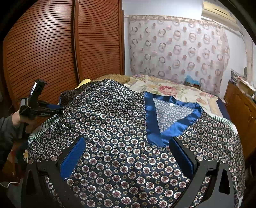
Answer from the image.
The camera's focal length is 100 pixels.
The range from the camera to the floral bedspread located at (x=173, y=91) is 43.4 in.
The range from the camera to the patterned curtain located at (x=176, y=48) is 60.1 in.
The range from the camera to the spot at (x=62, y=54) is 24.0 in.
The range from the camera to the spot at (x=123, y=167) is 6.5 in.
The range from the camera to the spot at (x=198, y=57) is 53.9 in.
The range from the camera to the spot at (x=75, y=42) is 24.7 in.
